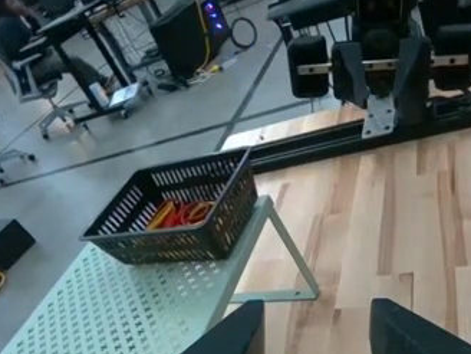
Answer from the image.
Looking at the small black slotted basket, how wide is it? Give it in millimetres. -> roughly 169 mm
